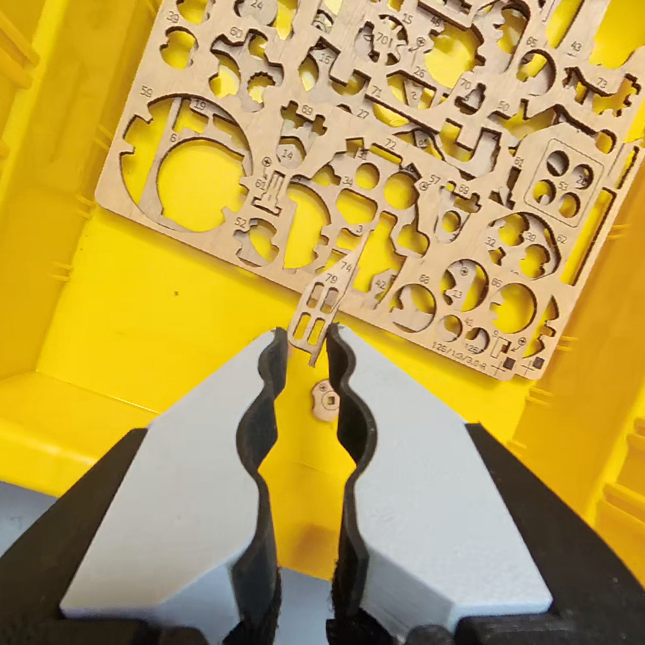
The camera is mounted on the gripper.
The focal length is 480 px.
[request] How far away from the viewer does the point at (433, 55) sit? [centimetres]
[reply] 18.8 centimetres
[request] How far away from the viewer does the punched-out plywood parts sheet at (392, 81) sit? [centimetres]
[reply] 18.6 centimetres
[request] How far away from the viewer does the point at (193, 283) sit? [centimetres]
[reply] 17.7 centimetres
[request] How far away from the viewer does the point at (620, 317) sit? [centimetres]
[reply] 17.5 centimetres
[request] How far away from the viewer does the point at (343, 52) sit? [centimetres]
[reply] 17.4 centimetres
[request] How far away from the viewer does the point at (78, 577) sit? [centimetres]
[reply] 6.3 centimetres
